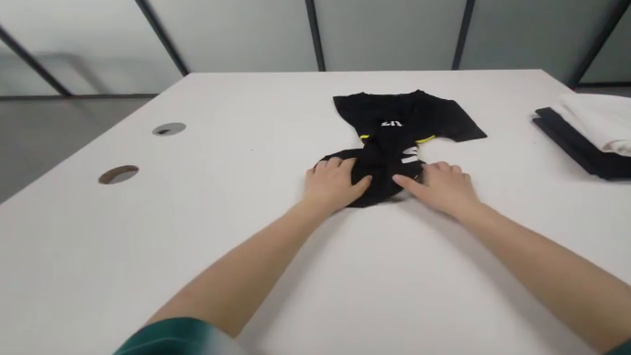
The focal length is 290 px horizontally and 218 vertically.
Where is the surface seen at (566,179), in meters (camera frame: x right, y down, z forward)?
(0.450, 0.012, 0.441)

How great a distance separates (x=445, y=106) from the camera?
0.641 m

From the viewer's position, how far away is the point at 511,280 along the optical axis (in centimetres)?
33.7

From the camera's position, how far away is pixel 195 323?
0.320 meters

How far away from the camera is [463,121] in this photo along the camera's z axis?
598 mm

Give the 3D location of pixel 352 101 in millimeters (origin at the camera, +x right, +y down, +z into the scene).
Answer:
(97, -269, 732)

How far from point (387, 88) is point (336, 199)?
53.0 centimetres

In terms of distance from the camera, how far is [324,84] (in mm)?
841

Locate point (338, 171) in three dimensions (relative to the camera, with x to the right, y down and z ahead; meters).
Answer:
(0.040, -0.013, 0.478)

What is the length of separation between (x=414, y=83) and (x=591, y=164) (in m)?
0.526

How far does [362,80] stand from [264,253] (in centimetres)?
71.3

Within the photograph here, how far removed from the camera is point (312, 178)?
1.615ft

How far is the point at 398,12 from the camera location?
5.127 feet

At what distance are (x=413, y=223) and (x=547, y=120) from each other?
18.69 inches

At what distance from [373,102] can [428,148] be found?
25.6cm

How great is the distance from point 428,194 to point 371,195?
0.098 meters

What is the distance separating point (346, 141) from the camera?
0.603 m

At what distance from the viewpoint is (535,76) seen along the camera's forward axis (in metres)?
0.754
